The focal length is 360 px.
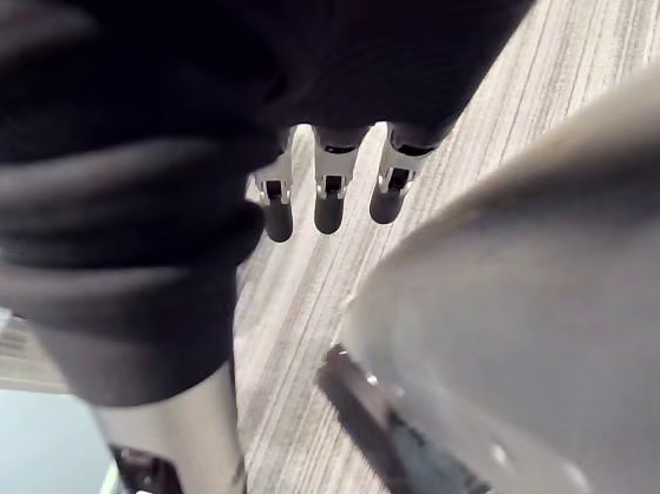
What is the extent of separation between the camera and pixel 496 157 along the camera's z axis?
53.2 cm

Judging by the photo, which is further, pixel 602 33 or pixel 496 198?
pixel 602 33

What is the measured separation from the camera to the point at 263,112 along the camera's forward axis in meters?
0.058

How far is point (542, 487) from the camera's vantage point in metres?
0.125

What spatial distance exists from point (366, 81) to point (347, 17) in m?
0.016

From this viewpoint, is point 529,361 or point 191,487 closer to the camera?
point 191,487

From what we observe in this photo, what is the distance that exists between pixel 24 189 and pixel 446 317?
0.412 feet

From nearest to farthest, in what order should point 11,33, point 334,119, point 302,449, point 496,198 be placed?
point 11,33, point 334,119, point 496,198, point 302,449

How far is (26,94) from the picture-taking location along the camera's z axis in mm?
40

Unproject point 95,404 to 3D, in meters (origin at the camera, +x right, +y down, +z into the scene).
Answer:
(-0.042, 0.028, 0.061)

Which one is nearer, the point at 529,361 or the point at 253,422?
the point at 529,361

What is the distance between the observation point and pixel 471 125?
0.564 meters

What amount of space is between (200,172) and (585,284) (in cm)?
10.6

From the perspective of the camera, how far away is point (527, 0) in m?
0.065

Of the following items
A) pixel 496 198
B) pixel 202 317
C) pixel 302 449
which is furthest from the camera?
pixel 302 449

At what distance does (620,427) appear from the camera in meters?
0.098

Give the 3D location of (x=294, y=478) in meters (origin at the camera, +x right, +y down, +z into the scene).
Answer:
(-0.049, 0.317, 0.474)

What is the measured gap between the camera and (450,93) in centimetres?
8.2

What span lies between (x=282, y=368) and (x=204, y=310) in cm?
51.3

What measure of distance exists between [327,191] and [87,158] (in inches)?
4.98

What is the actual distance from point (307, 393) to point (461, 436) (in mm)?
398

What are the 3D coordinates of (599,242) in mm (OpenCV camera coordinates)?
(75, -1, 102)

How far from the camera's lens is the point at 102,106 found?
0.142ft
